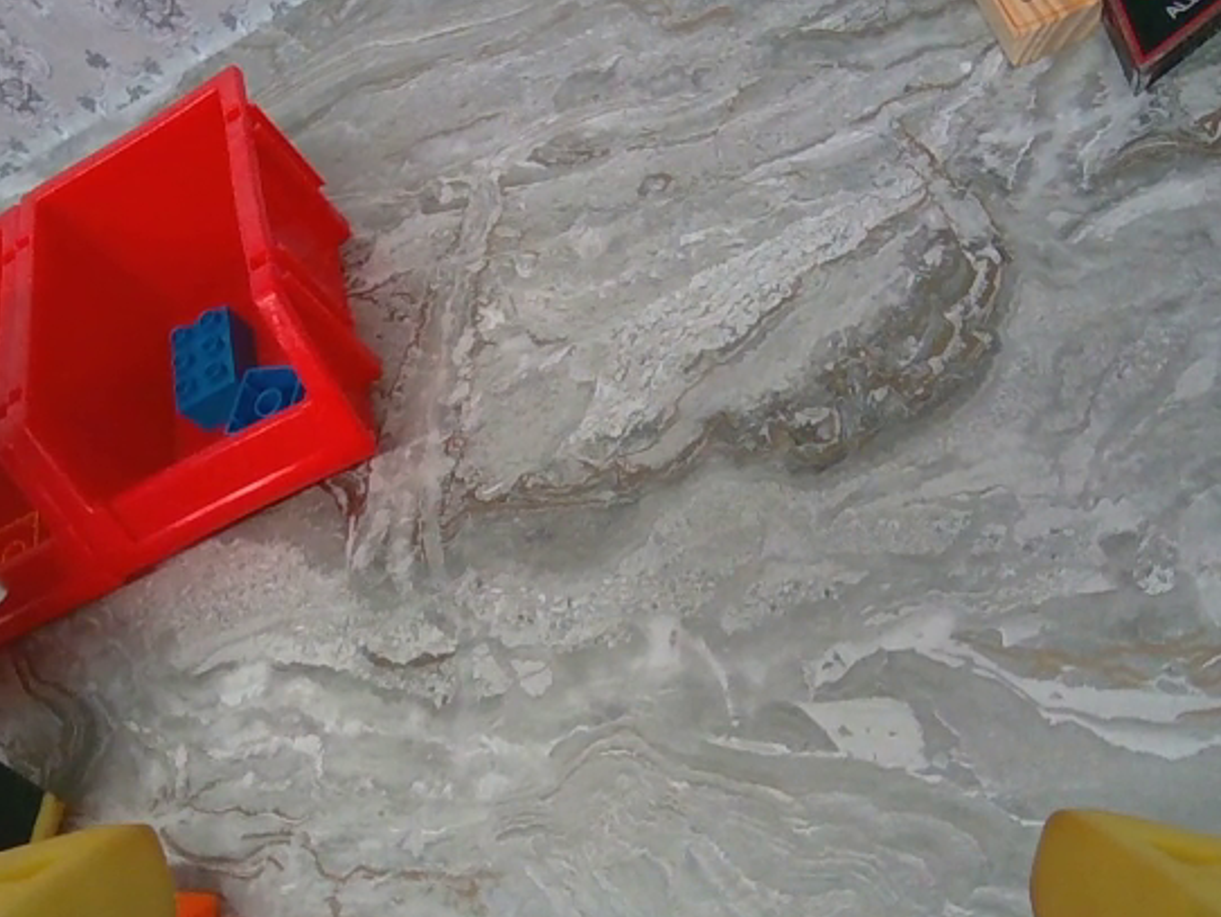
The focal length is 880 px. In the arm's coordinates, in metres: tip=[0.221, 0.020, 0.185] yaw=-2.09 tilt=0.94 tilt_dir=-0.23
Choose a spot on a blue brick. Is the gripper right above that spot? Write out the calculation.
Blue brick: pixel (212, 348)
Where the gripper would land: (835, 907)
Gap right in the picture ≈ -0.234 m
Gap up in the picture ≈ 0.232 m
Picture right, in the arm's axes = (cos(yaw), sin(yaw)) = (cos(-2.09), sin(-2.09)) = (-0.496, -0.868)
Picture up, in the arm's axes = (-sin(yaw), cos(yaw)) = (0.868, -0.496)
Move = gap right · picture right + gap up · picture up = -0.234 · (-0.496, -0.868) + 0.232 · (0.868, -0.496) = (0.317, 0.088) m
Goal = tip + move = (0.221, 0.020) + (0.317, 0.088) = (0.538, 0.108) m
Distance to move = √(0.317² + 0.088²) = 0.329 m
Lined up (within 0.02 m)? 0.329 ≥ 0.02, so no
